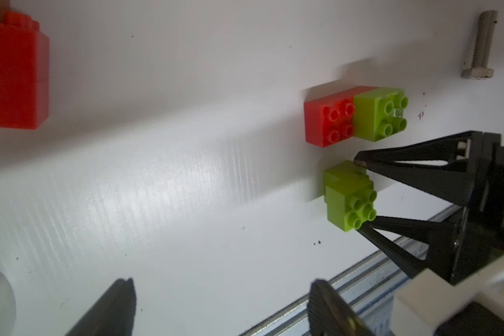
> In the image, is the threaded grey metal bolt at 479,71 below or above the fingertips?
Above.
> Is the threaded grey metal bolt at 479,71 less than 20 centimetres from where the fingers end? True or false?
False.
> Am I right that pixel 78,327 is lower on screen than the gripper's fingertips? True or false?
True.
